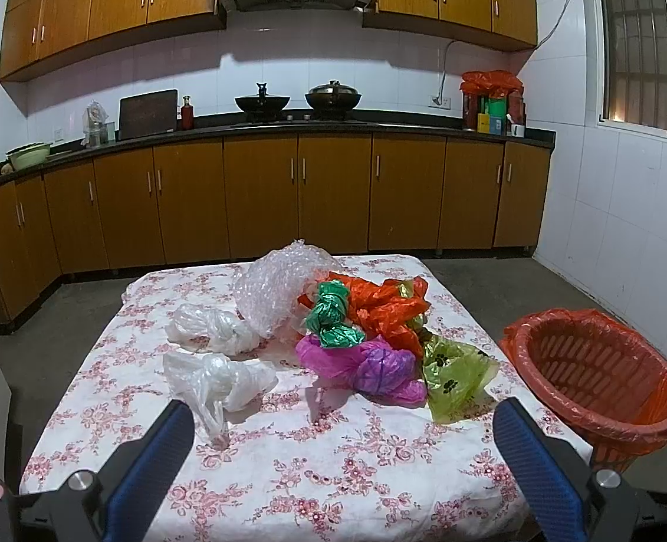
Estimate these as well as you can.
the red bag at 598,376 depth estimate = 19.2 in.
3D dist the orange bag at 389,305 to the point at 380,17 = 84.1 in.
the yellow-green bag at 457,376 to the point at 226,120 straight line = 88.7 in.
